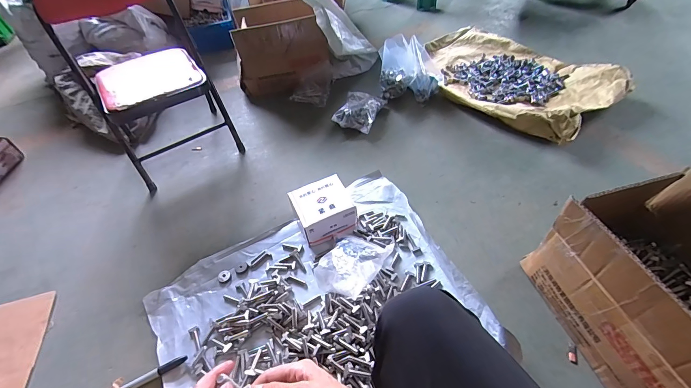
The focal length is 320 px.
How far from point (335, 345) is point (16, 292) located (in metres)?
0.855

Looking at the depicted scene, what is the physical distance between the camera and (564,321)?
65.7 centimetres

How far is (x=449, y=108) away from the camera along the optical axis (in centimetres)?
117.8

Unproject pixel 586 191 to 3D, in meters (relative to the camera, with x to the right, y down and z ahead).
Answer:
(0.640, -0.006, 0.845)

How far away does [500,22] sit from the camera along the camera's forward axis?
1.583 metres

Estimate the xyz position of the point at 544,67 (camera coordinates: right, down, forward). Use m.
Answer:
(0.791, -0.505, 1.270)

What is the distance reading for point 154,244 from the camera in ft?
2.904

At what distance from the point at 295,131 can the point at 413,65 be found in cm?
50.3

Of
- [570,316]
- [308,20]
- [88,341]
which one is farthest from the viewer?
[308,20]

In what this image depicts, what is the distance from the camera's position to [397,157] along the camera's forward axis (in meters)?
1.047

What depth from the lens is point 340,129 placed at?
1.145 meters

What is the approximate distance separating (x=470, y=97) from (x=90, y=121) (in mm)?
1428

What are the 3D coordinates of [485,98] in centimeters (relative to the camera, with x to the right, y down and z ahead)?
(52.7, -35.7, 119.8)

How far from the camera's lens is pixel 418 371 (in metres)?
0.350

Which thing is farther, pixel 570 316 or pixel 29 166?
pixel 29 166

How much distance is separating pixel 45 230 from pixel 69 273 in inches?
8.62

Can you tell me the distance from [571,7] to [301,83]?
1486mm

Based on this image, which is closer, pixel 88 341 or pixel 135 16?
pixel 88 341

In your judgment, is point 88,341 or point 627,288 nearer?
point 627,288

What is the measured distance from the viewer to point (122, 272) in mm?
829

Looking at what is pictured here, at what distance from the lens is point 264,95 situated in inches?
52.05

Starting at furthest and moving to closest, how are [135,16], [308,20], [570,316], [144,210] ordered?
[135,16] > [308,20] > [144,210] > [570,316]

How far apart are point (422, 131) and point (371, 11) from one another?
1.061 m
